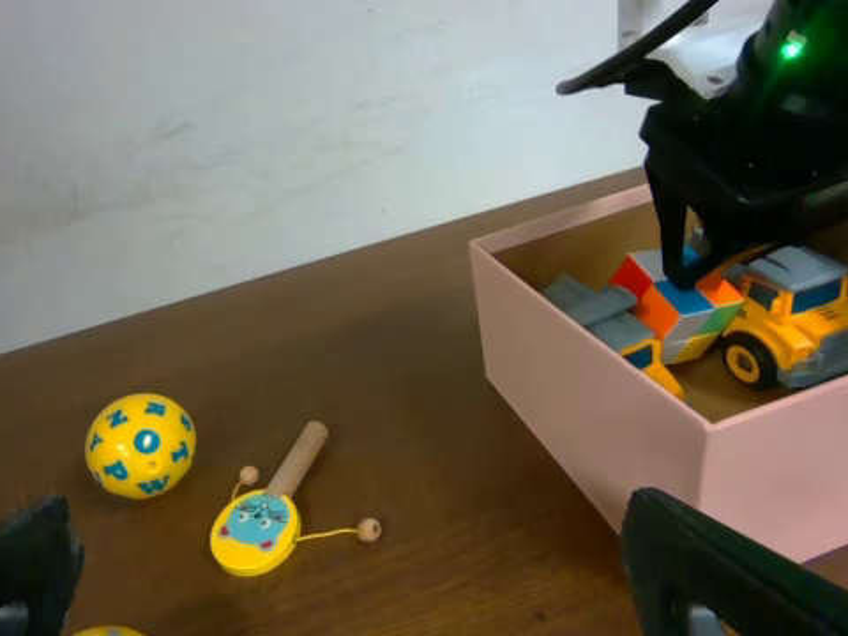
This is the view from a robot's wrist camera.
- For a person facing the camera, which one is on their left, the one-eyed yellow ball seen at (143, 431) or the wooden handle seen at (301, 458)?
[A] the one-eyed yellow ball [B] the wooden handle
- B
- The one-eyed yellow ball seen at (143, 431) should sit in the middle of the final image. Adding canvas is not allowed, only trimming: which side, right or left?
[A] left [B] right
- B
